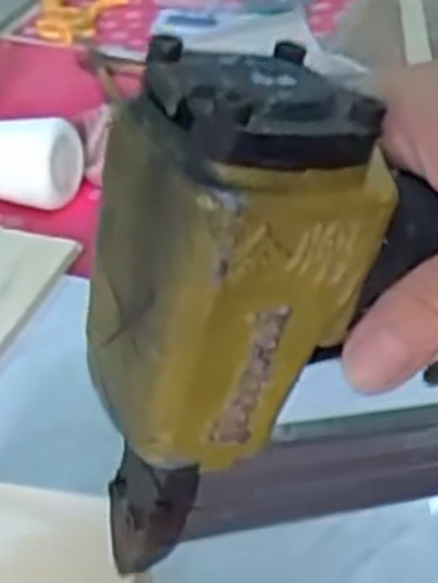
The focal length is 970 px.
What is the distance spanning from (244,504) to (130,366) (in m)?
0.09

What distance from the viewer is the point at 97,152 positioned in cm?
73.9

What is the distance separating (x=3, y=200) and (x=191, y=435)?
49.6 centimetres

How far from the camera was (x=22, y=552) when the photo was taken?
35.5 centimetres

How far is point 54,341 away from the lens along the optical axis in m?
0.56

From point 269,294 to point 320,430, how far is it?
11.0 centimetres

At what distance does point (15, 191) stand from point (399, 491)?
45.5 centimetres

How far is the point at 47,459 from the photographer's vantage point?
0.48m

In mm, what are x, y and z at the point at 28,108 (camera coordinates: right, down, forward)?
(-168, -161, 850)

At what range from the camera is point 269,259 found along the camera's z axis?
0.754 ft

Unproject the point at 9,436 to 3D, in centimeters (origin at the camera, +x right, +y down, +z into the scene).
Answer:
(-10.7, 7.5, 48.9)

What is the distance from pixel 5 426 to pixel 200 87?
1.027 feet

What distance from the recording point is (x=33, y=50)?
95.3 centimetres

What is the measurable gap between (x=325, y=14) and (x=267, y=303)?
0.89m

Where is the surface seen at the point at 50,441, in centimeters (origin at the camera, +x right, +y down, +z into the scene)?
(-8.6, 7.8, 49.3)

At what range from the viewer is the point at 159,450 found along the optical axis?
0.26 m

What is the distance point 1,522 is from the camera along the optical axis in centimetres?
36.6

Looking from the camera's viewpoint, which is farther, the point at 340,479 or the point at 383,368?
the point at 340,479

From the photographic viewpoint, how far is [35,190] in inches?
28.37
